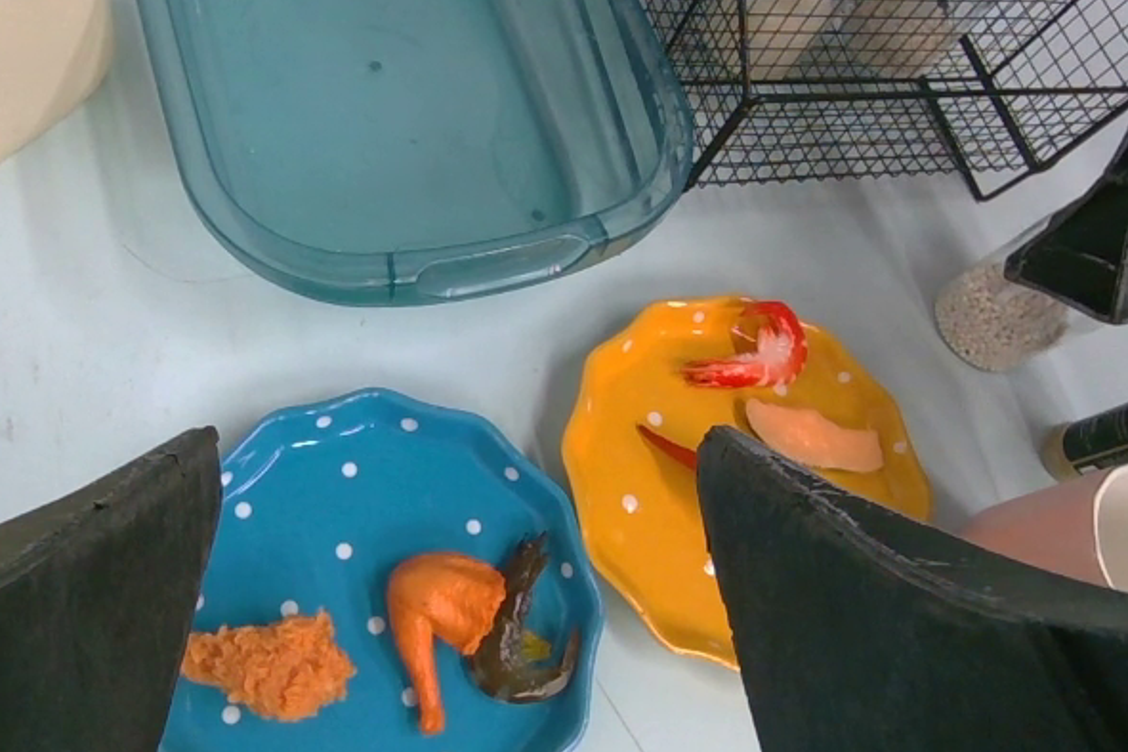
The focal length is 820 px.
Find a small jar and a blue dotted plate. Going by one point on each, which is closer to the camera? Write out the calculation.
Small jar: pixel (1002, 321), depth ≈ 46.1 cm
Blue dotted plate: pixel (373, 476), depth ≈ 38.5 cm
Comparison: 38.5 < 46.1
Closer to the camera: blue dotted plate
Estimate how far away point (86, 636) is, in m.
0.10
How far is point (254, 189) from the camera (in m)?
0.44
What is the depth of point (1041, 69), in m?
0.62
